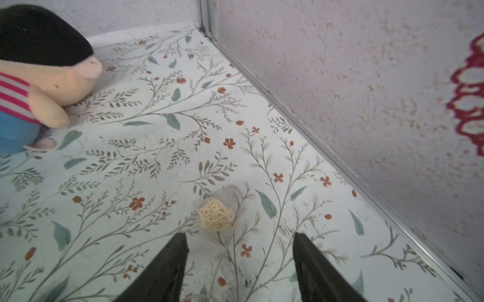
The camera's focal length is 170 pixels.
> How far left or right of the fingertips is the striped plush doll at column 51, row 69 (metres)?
left 0.221 m
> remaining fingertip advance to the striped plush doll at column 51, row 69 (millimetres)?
149 mm
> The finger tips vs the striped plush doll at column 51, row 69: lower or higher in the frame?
lower
